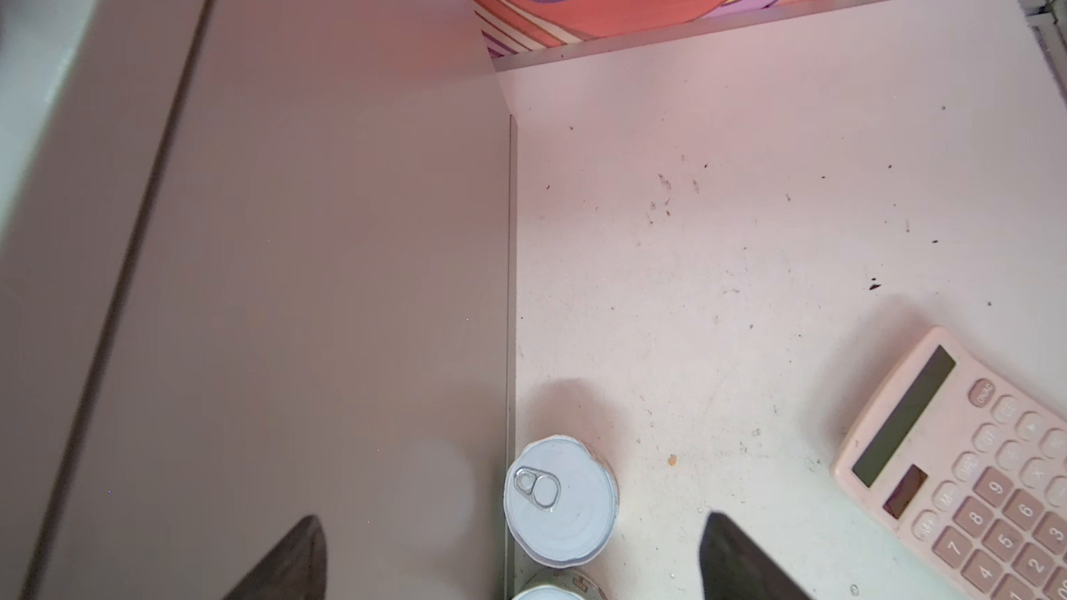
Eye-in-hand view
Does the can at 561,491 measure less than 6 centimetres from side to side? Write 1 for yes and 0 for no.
0

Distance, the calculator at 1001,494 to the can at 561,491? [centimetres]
26.5 centimetres

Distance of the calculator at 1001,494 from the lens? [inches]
11.0 inches

